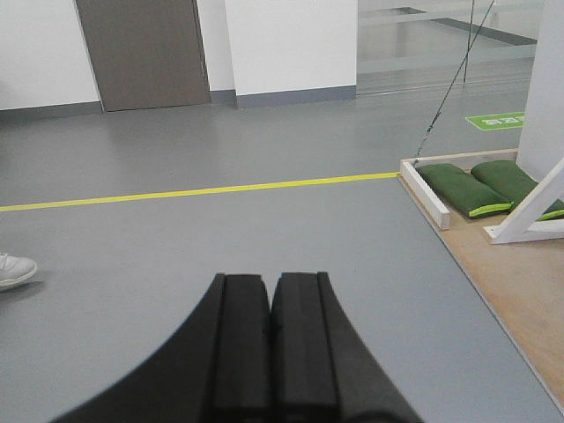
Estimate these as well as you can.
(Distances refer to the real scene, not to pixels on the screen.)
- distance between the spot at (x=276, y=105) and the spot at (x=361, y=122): 0.8 metres
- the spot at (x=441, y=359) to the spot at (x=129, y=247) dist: 1.2 metres
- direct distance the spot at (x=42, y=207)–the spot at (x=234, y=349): 2.4 metres
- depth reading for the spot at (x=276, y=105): 3.4 metres
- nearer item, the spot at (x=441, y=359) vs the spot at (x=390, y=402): the spot at (x=390, y=402)
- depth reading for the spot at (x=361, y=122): 2.9 metres
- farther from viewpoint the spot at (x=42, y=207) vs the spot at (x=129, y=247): the spot at (x=42, y=207)
